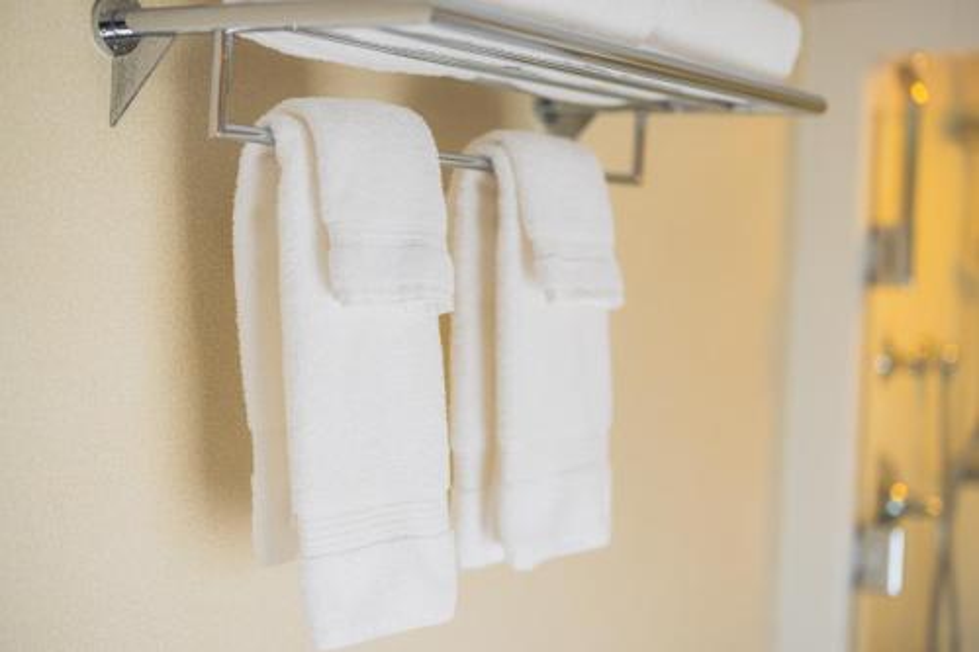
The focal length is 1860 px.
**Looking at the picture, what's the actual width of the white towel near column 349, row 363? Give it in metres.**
Approximately 0.15 m

